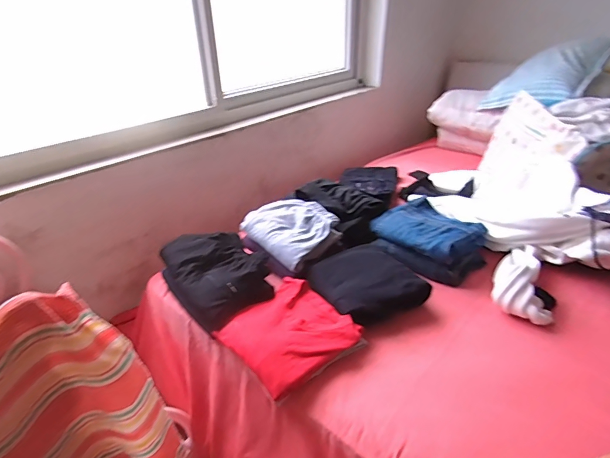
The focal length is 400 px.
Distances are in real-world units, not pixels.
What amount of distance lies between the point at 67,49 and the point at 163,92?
10.61 inches

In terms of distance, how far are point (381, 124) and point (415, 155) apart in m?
0.215

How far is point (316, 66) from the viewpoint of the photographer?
2.077m

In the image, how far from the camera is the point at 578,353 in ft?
2.502

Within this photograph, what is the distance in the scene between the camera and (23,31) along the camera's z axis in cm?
101.7

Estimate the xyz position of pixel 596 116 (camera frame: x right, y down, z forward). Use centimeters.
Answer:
(85.1, -32.4, 123.6)

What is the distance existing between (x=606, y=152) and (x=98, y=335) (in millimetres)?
1351

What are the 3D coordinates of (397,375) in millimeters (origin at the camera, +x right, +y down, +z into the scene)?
(169, 269, 727)

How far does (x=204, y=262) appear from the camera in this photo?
88.5cm

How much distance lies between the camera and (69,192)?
41.92 inches

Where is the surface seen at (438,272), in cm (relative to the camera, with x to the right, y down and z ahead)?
(32.2, 10.9, 97.9)

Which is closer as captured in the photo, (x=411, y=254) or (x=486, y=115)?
(x=411, y=254)

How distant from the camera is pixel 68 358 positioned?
1.782 ft

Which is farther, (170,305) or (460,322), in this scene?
(170,305)

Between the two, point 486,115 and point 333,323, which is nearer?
point 333,323

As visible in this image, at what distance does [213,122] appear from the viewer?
1.347 metres

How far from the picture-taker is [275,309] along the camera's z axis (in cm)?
81.2

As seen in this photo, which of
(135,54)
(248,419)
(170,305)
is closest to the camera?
(248,419)

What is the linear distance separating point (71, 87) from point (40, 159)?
222 mm

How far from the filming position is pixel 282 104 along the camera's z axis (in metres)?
1.511

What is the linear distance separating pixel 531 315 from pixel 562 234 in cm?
26.3

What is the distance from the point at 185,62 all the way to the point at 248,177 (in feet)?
1.327

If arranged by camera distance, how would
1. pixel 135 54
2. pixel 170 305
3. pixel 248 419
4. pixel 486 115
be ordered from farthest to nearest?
pixel 486 115
pixel 135 54
pixel 170 305
pixel 248 419
